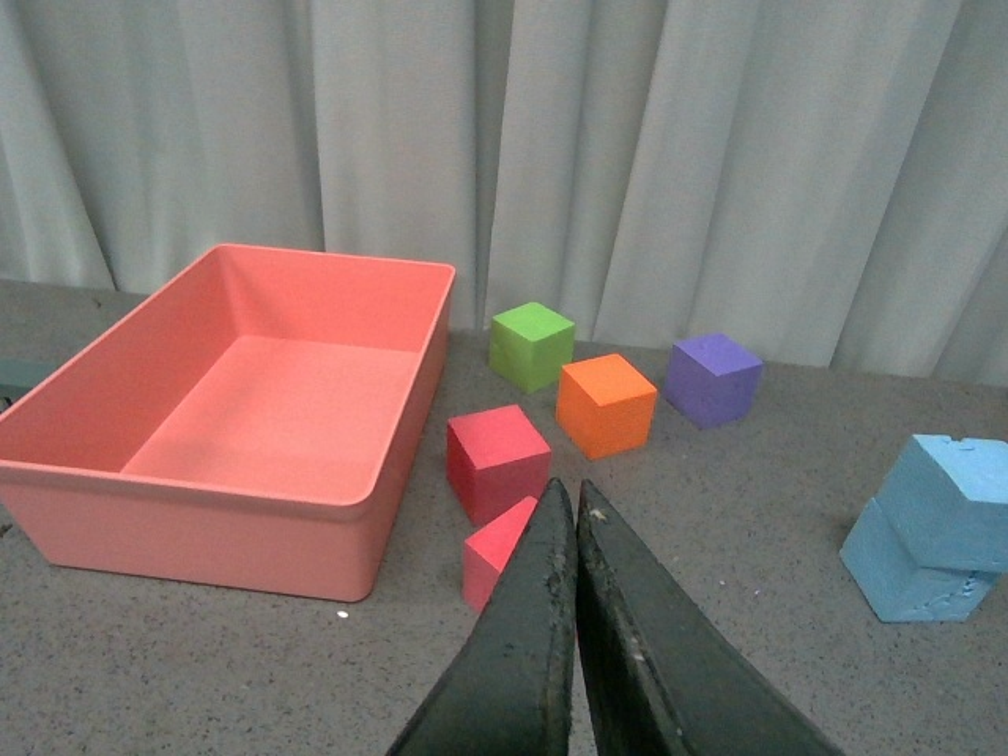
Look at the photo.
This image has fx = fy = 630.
[INFO] the block near (607, 400) breadth: 9.4 centimeters
